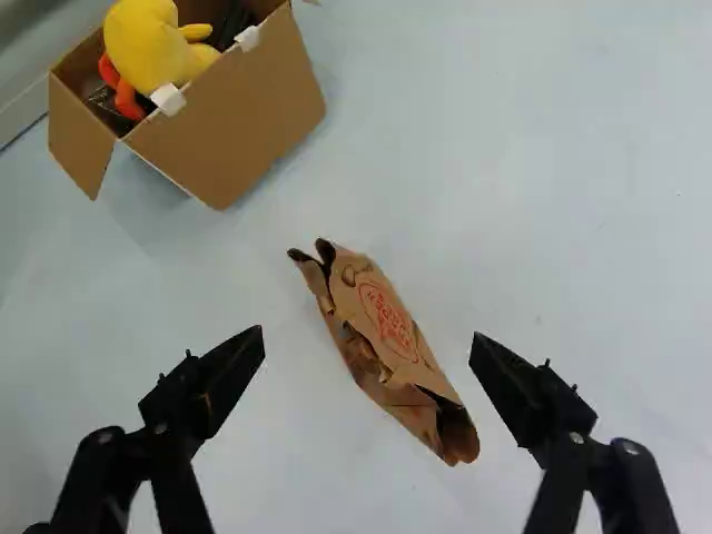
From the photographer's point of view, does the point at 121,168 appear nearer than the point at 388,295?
No

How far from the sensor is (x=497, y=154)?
0.781 metres

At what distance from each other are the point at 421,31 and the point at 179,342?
120.7 centimetres

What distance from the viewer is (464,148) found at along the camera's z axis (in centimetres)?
78.6

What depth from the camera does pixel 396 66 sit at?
0.844 metres

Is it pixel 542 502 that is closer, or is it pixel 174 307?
pixel 542 502

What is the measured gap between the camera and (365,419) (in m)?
0.650

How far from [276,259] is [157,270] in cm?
32.8

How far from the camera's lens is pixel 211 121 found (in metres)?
0.554

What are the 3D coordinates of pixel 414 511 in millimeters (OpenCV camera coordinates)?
(109, 540, 610)

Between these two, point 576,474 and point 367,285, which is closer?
point 576,474

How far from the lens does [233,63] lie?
0.515 m

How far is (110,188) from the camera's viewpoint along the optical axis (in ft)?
2.525

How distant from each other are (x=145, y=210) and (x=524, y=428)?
987 mm

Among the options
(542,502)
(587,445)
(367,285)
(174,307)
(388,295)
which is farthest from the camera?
(174,307)

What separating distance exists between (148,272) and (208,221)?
209mm

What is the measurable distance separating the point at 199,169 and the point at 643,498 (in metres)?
0.770

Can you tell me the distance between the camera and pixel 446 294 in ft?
2.316

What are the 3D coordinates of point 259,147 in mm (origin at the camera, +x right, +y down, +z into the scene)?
(-273, -334, 674)

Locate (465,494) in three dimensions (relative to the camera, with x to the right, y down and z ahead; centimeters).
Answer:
(23.0, 50.5, 61.4)

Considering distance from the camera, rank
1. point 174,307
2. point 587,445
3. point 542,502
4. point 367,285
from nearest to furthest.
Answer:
point 542,502 < point 587,445 < point 367,285 < point 174,307

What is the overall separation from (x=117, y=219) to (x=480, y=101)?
1.133 m

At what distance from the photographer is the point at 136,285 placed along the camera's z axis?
715 mm
